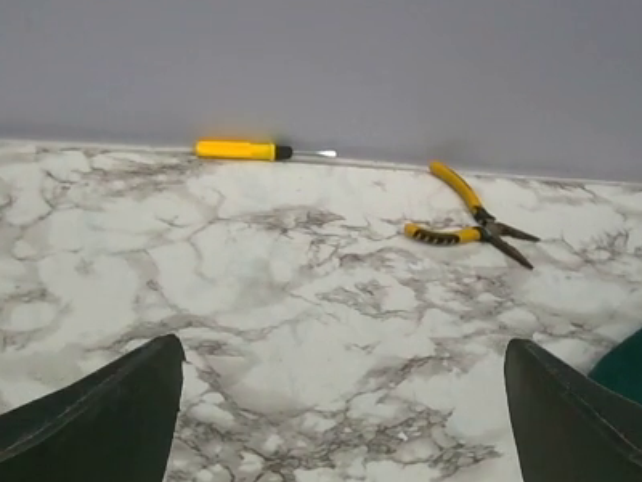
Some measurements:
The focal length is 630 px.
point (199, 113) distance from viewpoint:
64.1 centimetres
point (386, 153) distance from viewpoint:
71.2 centimetres
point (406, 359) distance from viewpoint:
57.6 centimetres
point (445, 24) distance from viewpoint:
57.7 centimetres
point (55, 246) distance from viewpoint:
57.5 centimetres
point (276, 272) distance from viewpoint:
60.4 centimetres
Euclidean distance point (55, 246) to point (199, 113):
18.7 centimetres
